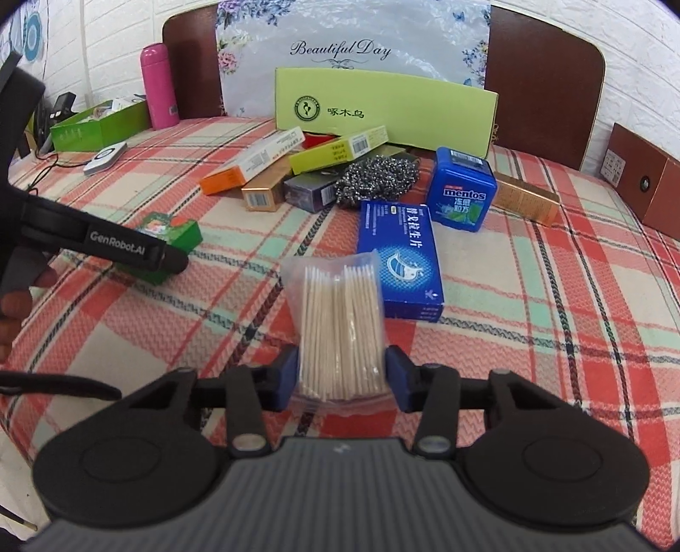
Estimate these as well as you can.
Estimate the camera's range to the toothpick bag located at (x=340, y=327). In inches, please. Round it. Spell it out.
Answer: Six inches
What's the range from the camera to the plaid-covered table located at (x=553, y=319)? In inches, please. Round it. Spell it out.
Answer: Eight inches
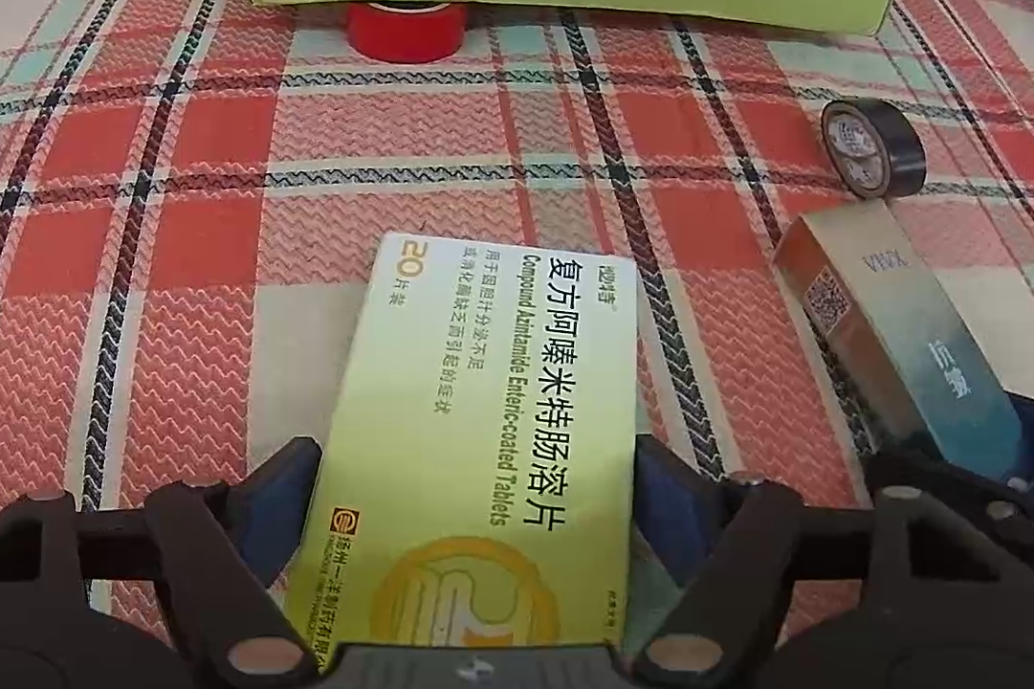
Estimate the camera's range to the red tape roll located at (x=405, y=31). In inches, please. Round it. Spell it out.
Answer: Ten inches
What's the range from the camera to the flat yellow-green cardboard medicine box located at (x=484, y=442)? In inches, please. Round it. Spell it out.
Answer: Five inches
